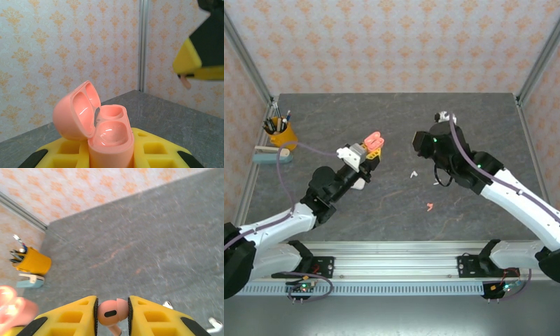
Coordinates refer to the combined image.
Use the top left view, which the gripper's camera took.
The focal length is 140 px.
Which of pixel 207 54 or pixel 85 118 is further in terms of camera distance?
pixel 207 54

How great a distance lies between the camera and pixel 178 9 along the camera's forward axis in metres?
0.649

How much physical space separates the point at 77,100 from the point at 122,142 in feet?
0.101

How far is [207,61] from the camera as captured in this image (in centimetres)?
12.9

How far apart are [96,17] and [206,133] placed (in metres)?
0.635

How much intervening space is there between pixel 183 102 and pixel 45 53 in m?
0.708

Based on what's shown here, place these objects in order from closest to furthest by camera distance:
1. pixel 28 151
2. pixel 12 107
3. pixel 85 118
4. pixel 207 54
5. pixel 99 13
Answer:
pixel 85 118, pixel 207 54, pixel 28 151, pixel 12 107, pixel 99 13

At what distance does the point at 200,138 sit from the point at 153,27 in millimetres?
591

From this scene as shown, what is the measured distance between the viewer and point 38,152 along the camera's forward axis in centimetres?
6.0

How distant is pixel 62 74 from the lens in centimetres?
57.2

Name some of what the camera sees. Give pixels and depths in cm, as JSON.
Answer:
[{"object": "small pink stem", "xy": [186, 82], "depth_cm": 16.8}]

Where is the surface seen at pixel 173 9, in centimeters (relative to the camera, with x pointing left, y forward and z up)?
(-30.9, 66.7, 36.4)

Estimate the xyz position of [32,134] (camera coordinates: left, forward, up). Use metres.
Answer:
(0.292, 0.509, -0.189)

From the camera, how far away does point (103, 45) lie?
674 millimetres

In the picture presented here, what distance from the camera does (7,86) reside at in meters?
0.458

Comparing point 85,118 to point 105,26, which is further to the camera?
point 105,26

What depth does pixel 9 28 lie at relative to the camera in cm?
42.8

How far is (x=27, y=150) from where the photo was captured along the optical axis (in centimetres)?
43.7
